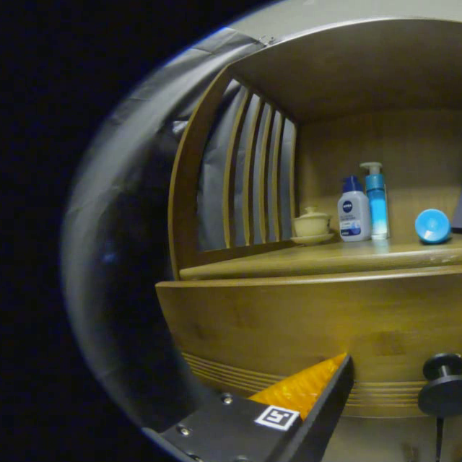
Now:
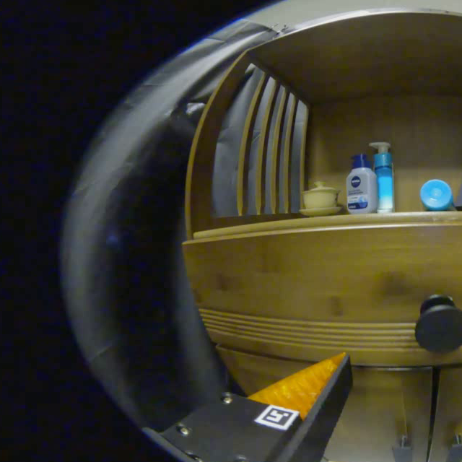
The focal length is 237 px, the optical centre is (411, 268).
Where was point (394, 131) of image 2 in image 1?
[385, 149]
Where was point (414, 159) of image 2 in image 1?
[407, 177]
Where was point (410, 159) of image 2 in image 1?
[403, 178]
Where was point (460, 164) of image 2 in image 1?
[455, 182]
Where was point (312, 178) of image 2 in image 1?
[302, 202]
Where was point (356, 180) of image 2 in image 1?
[347, 204]
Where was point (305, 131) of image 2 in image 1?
[293, 151]
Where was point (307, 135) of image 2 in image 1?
[296, 155]
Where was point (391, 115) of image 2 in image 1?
[381, 132]
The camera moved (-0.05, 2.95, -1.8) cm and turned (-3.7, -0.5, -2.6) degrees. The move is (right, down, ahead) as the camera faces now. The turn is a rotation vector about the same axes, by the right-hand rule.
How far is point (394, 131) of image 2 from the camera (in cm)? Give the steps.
Match in image 1: (385, 149)
Lens distortion: too large to triangulate
Depth by eye: about 47.0 cm
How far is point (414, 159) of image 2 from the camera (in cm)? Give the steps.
Match in image 1: (407, 177)
Lens distortion: too large to triangulate
Depth by eye: about 48.9 cm
